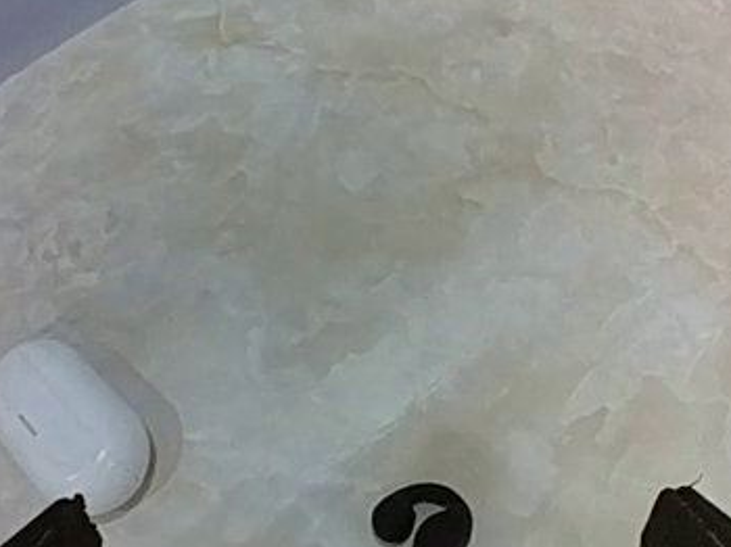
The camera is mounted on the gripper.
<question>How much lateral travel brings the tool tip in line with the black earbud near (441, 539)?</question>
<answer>Right 1.9 centimetres.</answer>
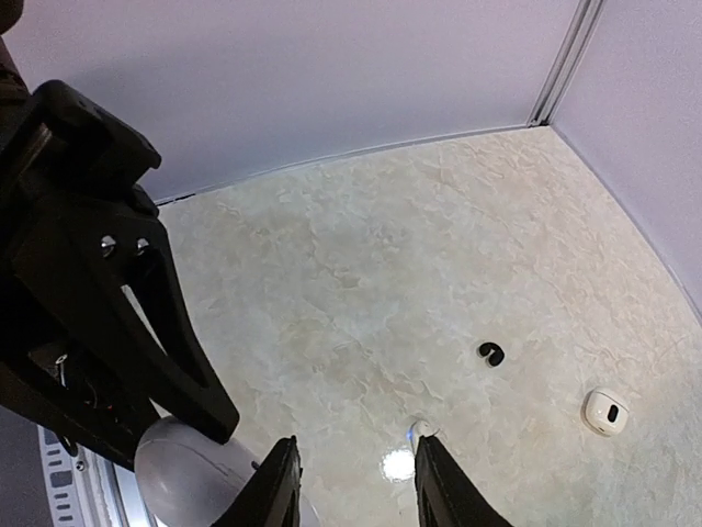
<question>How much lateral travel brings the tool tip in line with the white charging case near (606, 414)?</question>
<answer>Right 25.5 centimetres.</answer>
